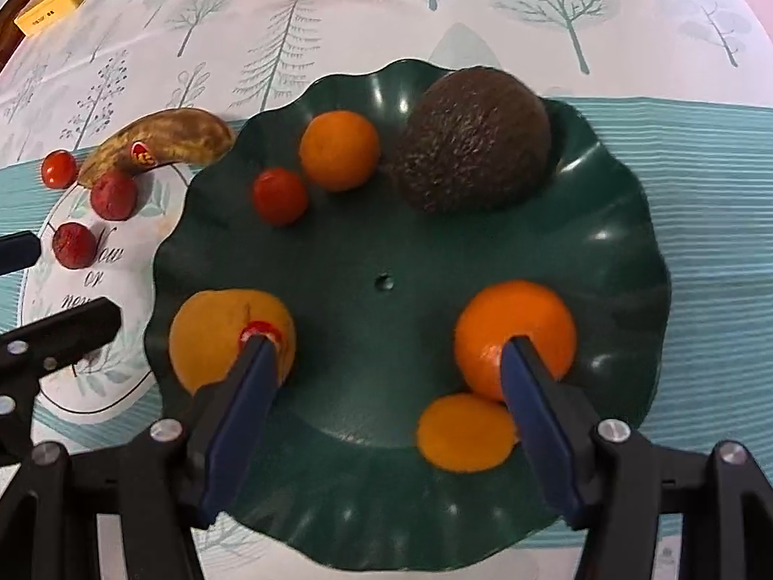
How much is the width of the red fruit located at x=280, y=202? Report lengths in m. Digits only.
0.028
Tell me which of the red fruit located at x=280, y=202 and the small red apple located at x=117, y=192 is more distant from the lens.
small red apple
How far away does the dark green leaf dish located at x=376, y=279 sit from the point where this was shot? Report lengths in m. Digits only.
0.200
